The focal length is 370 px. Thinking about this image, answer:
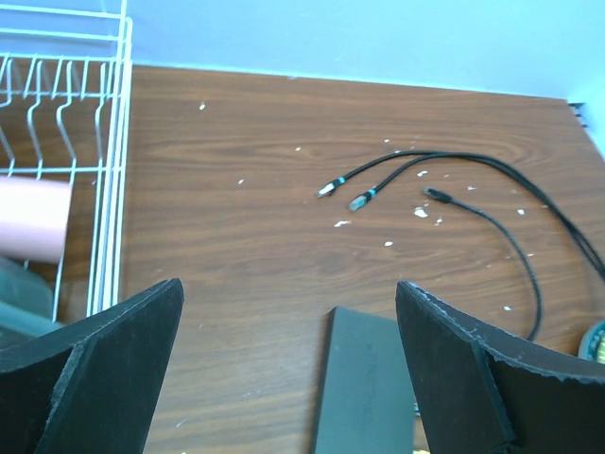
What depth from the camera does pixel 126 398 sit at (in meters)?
0.103

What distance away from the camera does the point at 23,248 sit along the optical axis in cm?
31.3

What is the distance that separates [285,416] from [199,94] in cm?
44.2

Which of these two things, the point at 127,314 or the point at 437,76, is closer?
the point at 127,314

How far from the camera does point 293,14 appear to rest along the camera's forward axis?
1.661 ft

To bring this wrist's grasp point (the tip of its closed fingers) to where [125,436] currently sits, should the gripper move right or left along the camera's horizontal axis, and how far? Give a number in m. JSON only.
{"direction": "left", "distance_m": 0.043}

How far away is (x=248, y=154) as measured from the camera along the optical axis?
1.661 ft

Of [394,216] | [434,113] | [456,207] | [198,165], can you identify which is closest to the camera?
[198,165]

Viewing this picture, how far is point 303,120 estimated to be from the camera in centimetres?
56.1

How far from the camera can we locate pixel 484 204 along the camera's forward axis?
0.573 m

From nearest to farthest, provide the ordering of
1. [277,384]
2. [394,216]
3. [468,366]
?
[468,366] < [277,384] < [394,216]

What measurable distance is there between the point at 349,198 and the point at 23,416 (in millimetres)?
468

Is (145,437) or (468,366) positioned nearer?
(468,366)

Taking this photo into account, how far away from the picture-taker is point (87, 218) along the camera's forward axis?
411 millimetres

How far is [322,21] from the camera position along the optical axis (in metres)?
0.522

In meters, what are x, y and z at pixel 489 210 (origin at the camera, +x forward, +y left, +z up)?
(0.571, -0.281, 0.030)

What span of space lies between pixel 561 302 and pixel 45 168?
2.287 feet

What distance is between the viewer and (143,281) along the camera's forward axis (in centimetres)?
39.5

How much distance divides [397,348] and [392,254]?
130 mm

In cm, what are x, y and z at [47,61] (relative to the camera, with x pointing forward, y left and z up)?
(49.3, 35.3, 22.8)

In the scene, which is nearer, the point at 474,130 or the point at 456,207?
the point at 456,207

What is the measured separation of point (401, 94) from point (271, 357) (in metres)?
0.499

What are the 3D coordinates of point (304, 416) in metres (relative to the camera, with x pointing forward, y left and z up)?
(0.372, 0.004, -0.190)

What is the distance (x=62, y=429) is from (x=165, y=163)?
0.433 metres

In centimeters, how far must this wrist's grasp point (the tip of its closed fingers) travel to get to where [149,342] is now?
5.4

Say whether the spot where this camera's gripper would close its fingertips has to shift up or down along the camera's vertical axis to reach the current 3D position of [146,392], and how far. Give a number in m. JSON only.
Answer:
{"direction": "down", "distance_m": 0.027}

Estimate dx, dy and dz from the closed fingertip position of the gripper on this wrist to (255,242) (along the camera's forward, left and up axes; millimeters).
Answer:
(300, 56, 9)
